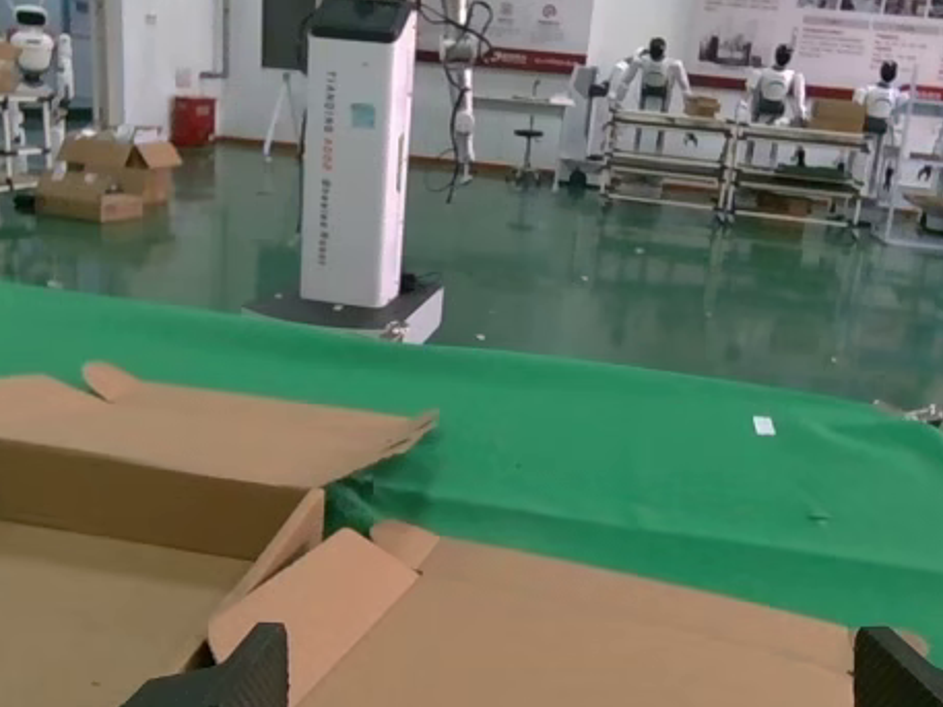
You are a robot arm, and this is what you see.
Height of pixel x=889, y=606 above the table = 0.0cm
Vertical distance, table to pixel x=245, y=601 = 5.2cm
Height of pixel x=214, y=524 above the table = 1.6cm
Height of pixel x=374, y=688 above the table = 2.2cm
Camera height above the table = 27.6cm
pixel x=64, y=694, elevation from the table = 0.0cm
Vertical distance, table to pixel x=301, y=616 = 3.6cm
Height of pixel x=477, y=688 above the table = 1.5cm
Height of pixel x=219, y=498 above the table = 3.1cm
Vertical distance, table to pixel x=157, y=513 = 1.6cm
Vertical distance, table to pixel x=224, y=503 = 2.9cm
